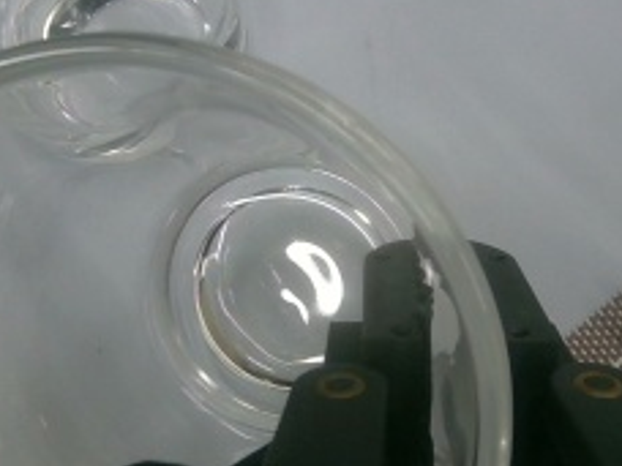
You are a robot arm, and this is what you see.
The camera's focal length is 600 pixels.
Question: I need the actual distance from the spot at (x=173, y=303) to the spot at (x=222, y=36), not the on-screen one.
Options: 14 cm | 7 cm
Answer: 7 cm

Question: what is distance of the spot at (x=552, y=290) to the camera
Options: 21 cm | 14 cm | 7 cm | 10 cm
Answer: 14 cm

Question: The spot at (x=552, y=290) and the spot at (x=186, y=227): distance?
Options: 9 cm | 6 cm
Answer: 9 cm

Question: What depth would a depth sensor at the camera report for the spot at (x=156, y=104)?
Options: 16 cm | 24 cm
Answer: 16 cm

